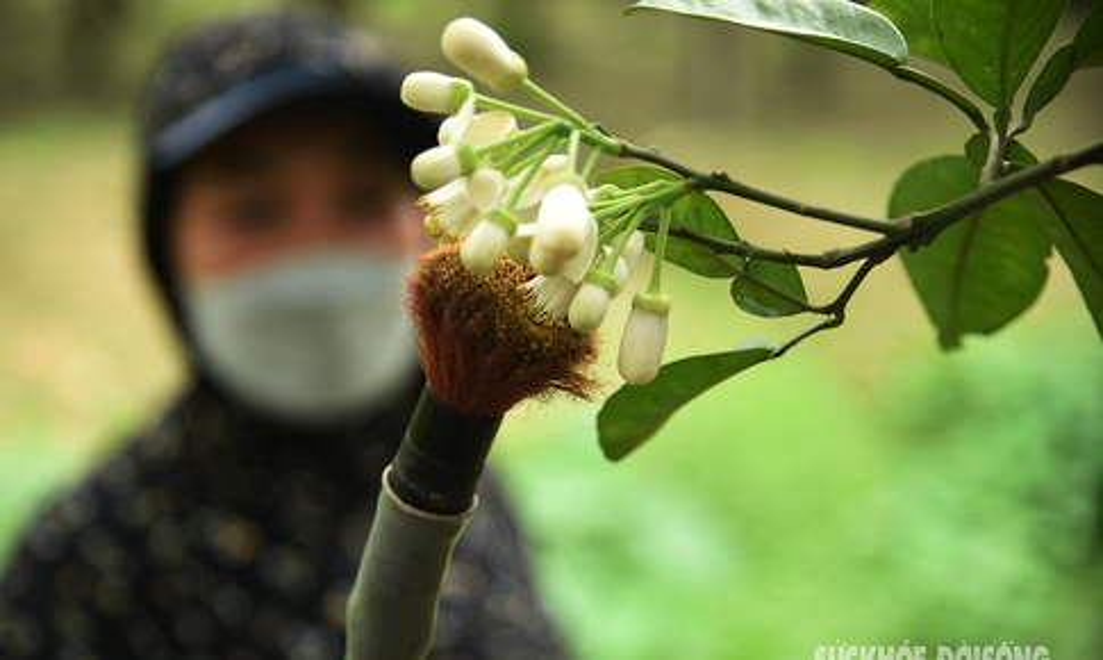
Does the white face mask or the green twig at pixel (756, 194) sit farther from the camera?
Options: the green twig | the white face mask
the white face mask
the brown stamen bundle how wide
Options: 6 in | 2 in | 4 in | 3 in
2 in
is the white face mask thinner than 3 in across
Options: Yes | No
No
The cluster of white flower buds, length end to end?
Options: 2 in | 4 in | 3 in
4 in
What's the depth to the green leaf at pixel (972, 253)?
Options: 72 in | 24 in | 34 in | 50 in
24 in
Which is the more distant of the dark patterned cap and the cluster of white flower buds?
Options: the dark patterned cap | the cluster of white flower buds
the dark patterned cap
